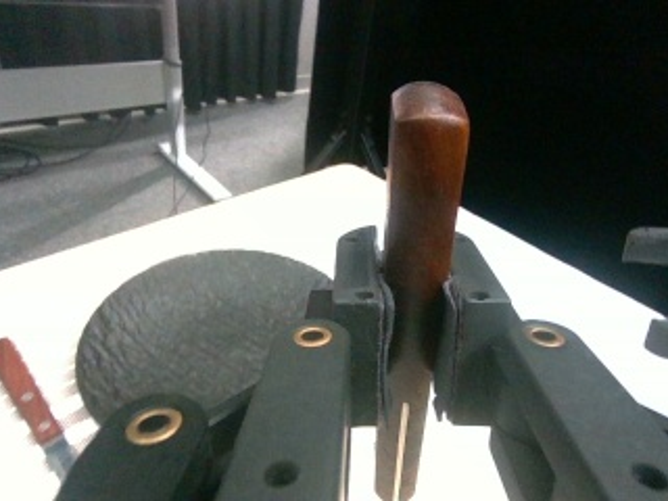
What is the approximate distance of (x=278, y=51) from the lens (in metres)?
2.494

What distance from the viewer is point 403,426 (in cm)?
9.9

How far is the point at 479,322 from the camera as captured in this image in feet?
0.249

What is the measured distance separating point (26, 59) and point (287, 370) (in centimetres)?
198.9

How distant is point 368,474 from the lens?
0.287 m

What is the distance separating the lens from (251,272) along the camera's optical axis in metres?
0.413

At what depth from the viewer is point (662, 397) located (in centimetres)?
37.7

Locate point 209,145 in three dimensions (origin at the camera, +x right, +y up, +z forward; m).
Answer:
(-0.558, 0.476, 2.081)

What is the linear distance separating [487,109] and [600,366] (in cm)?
118.0

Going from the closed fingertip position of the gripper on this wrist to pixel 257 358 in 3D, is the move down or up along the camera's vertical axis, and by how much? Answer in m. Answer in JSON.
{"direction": "down", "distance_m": 0.074}

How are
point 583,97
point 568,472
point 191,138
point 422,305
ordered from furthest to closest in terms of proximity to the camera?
point 191,138 > point 583,97 > point 422,305 > point 568,472

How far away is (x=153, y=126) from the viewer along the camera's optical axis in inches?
84.15

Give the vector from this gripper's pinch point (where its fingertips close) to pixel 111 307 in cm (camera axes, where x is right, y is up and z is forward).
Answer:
(-18.4, -3.6, 23.9)

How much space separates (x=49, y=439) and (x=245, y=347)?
0.133 metres

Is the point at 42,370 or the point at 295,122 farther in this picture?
the point at 295,122

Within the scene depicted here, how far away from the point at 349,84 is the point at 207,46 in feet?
3.491

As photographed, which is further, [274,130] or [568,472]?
[274,130]

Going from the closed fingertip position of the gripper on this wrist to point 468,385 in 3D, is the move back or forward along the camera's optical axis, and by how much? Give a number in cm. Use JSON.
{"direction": "back", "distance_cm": 3.3}

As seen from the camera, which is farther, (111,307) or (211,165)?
(211,165)

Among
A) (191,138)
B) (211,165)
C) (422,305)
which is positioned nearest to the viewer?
(422,305)

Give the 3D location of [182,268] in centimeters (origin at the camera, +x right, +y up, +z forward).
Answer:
(-13.0, -1.5, 40.0)

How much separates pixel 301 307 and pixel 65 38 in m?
1.792

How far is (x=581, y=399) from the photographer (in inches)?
2.20

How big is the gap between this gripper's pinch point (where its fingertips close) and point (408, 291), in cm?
2.8

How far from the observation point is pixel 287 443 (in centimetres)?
5.2

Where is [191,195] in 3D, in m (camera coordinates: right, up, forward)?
(-0.526, 0.205, 1.707)

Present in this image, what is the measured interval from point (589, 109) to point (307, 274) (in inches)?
31.83
